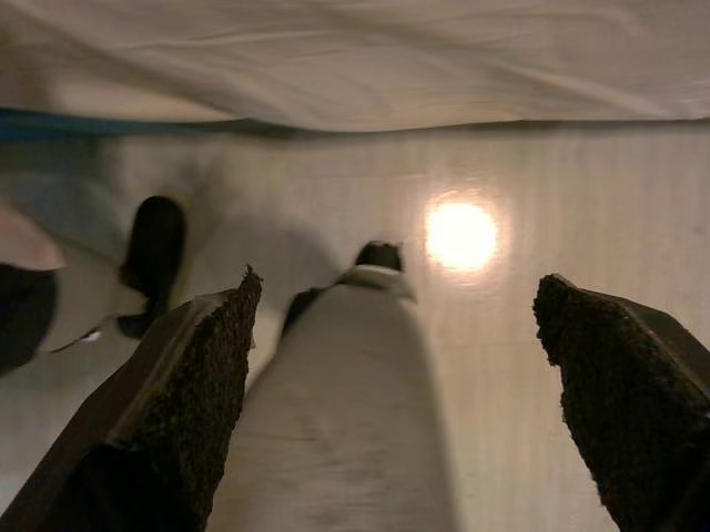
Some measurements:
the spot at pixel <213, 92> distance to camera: 12.2 inches
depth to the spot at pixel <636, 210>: 24.1 inches
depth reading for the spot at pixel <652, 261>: 24.4 inches
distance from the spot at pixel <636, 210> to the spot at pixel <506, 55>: 18.0 inches
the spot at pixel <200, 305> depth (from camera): 3.4 inches
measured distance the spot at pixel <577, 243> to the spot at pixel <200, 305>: 24.9 inches
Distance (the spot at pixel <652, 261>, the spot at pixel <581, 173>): 6.4 inches
